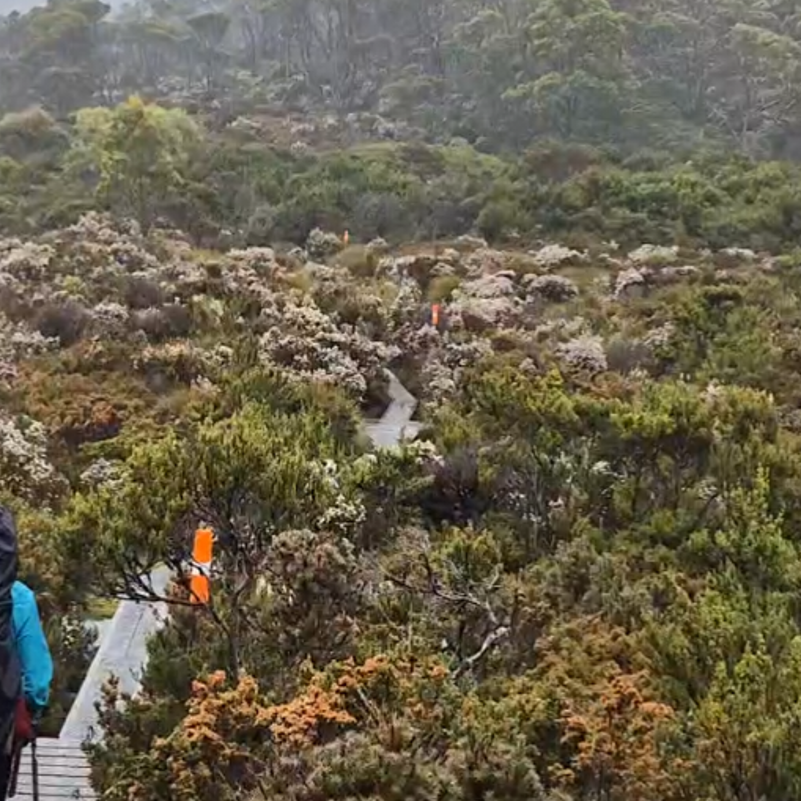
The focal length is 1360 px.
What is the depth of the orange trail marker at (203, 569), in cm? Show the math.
Opposite edges: (204, 525), (198, 604)
True span parallel to the image plane ≈ 36.6 cm
Apparent span = √((204 - 198)² + (604 - 525)²) = 79 px
Depth = focal length × true span / apparent span = 1360 × 36.6 / 79 = 630.1 cm
